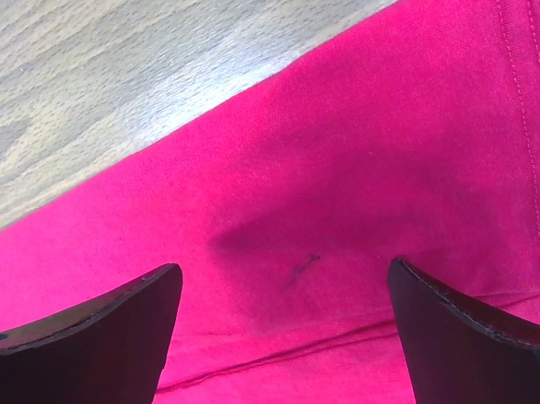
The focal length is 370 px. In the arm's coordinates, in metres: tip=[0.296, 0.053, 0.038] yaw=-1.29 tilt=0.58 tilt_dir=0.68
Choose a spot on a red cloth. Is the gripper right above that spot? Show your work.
Red cloth: pixel (425, 138)
Going straight down, the gripper lands at: (292, 256)
Gap right in the image ≈ 0.050 m
Gap up in the image ≈ 0.052 m
Image right, in the arm's axes = (cos(yaw), sin(yaw)) = (cos(-1.29), sin(-1.29)) = (0.277, -0.961)
Image up, in the arm's axes = (-sin(yaw), cos(yaw)) = (0.961, 0.277)
Move = gap right · image right + gap up · image up = 0.050 · (0.277, -0.961) + 0.052 · (0.961, 0.277) = (0.064, -0.034) m
Goal = tip + move = (0.296, 0.053) + (0.064, -0.034) = (0.360, 0.019) m
Distance to move = √(0.064² + (-0.034)²) = 0.072 m
Lined up (within 0.02 m)? 0.072 ≥ 0.02, so no
